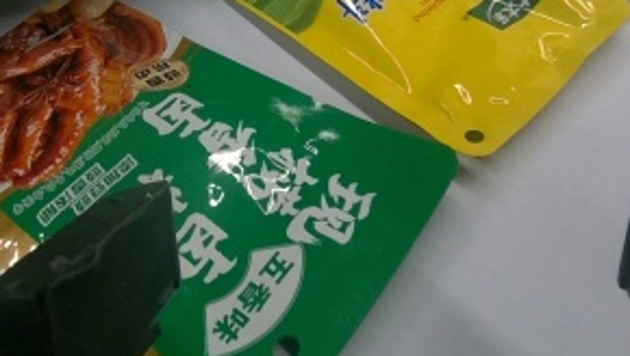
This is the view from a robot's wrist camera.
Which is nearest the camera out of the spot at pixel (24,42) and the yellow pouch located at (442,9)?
The yellow pouch located at (442,9)
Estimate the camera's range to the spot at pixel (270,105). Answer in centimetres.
Approximately 19.1 cm
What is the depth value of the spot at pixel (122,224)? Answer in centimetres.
Approximately 7.6 cm
